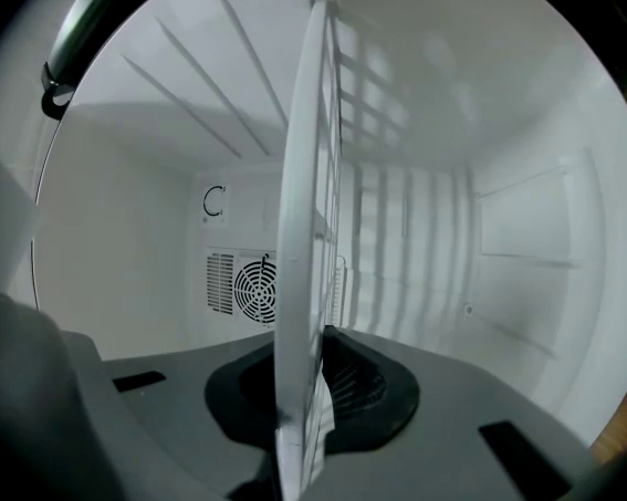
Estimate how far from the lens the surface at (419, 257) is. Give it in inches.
around 6.7 inches
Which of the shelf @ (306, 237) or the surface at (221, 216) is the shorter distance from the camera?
the shelf @ (306, 237)
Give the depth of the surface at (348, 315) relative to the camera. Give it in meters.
around 0.186 meters
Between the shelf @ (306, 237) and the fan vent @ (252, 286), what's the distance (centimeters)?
around 17.6 centimeters
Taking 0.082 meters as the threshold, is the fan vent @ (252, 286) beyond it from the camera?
yes
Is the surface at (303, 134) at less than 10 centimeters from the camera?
yes
